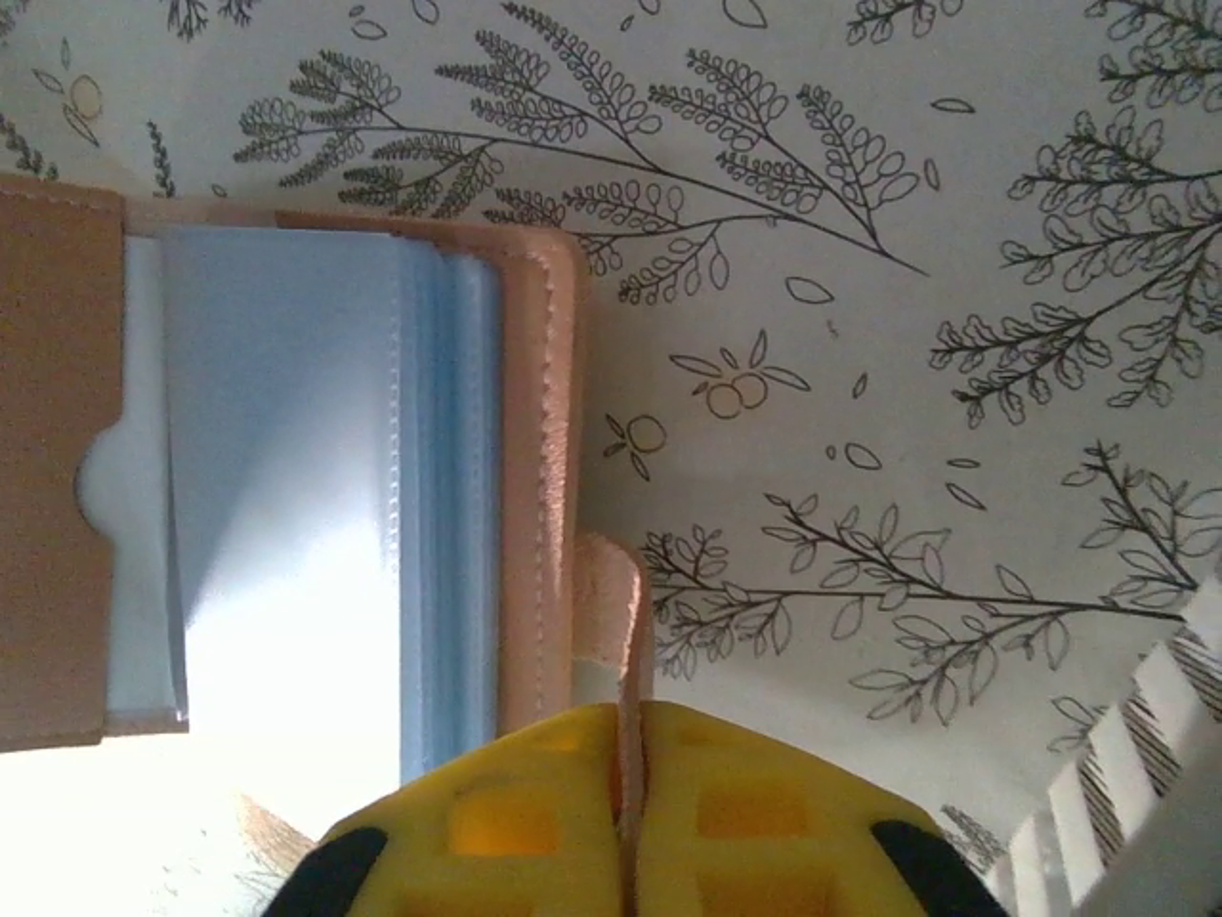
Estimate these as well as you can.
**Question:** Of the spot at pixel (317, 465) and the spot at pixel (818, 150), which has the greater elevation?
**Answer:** The spot at pixel (317, 465)

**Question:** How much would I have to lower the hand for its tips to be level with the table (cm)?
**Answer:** Approx. 2.6 cm

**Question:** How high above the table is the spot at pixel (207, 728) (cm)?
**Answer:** Approx. 1.5 cm

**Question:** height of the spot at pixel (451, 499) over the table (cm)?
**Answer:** Approx. 1.9 cm

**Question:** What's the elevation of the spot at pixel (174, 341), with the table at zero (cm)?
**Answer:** Approx. 1.5 cm

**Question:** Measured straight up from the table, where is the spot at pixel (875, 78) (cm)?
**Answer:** Approx. 0.0 cm

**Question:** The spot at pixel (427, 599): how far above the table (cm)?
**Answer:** Approx. 2.3 cm

